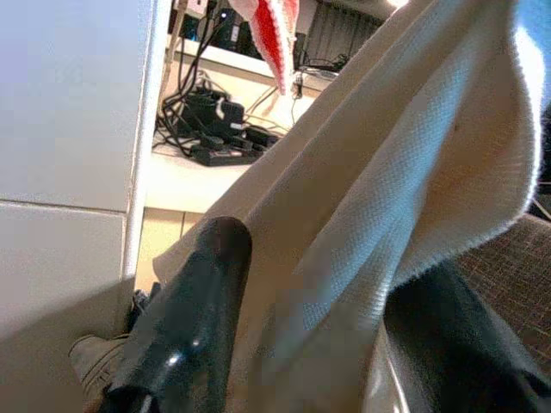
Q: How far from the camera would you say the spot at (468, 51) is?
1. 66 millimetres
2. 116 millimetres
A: 1. 66 millimetres
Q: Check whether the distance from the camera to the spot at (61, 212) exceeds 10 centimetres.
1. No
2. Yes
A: 2. Yes
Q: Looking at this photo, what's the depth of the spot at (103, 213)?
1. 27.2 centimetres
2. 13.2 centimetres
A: 1. 27.2 centimetres
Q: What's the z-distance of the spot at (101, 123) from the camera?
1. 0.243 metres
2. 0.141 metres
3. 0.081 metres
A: 1. 0.243 metres
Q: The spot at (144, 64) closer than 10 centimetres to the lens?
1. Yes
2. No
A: 2. No
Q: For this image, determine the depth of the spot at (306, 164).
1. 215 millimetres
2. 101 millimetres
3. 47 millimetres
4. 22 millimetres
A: 2. 101 millimetres
